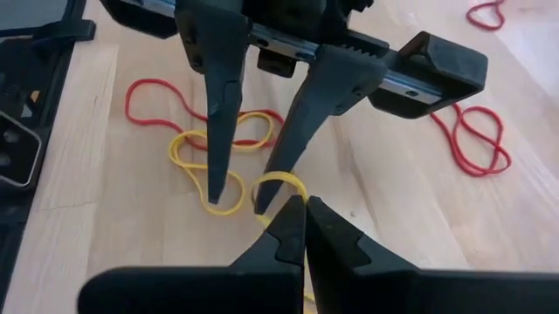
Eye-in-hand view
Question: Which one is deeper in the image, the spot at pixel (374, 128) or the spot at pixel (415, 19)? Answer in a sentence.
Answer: The spot at pixel (415, 19) is more distant.

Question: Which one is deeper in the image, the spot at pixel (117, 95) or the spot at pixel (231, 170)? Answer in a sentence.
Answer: The spot at pixel (117, 95) is more distant.

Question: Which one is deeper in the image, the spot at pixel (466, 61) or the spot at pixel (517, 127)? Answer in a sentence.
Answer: The spot at pixel (517, 127) is more distant.

